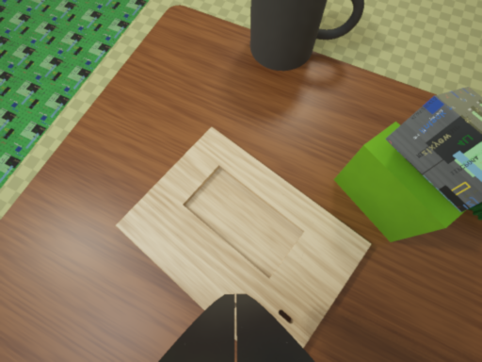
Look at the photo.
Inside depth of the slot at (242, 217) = 0.6 cm
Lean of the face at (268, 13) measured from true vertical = 0 deg
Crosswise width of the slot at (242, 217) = 4.8 cm
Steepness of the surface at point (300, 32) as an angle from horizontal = 90 deg
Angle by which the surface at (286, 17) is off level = 90 deg
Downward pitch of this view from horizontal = 70 deg
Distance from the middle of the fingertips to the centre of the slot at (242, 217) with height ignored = 6.2 cm
